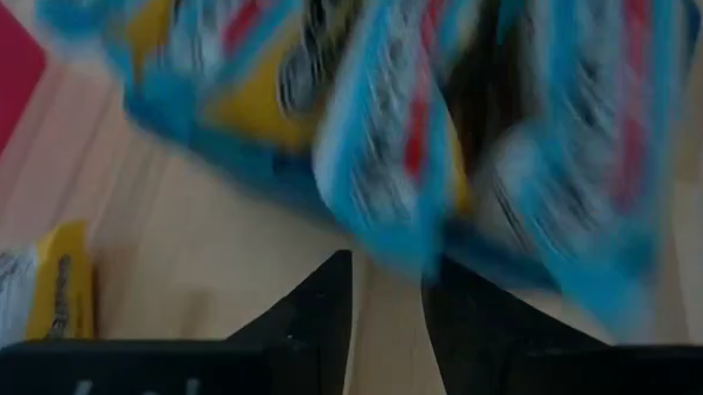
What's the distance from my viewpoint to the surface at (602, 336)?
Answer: approx. 16 centimetres
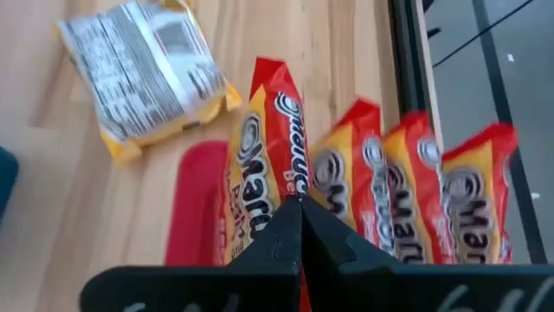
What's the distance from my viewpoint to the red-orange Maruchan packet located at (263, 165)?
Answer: approx. 12 centimetres
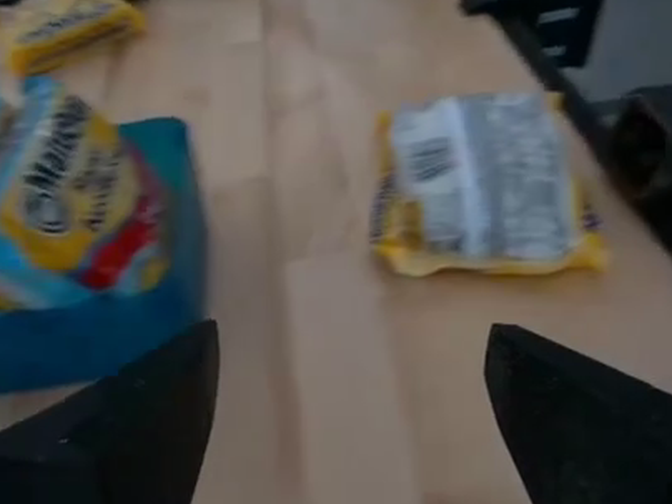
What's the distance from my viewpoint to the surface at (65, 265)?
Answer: approx. 20 centimetres
